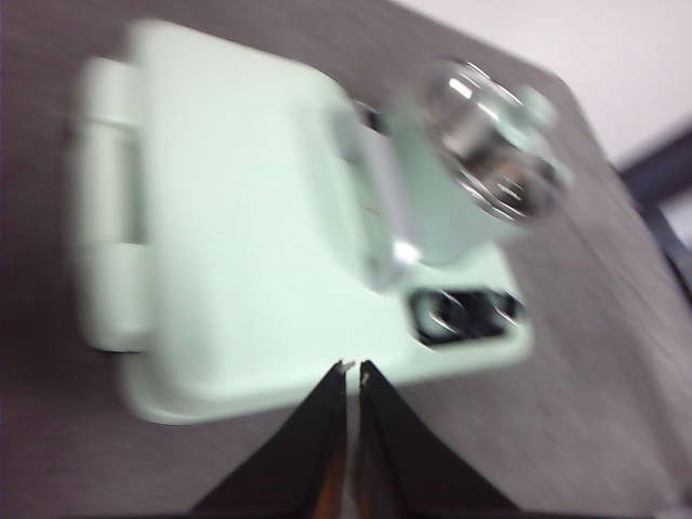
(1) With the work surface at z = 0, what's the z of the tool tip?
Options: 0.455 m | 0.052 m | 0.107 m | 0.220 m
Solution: 0.220 m
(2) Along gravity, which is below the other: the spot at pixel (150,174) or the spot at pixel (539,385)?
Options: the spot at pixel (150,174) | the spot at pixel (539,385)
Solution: the spot at pixel (539,385)
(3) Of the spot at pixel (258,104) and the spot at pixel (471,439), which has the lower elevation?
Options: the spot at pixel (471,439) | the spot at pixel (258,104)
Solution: the spot at pixel (471,439)
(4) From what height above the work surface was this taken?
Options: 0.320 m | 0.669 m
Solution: 0.320 m
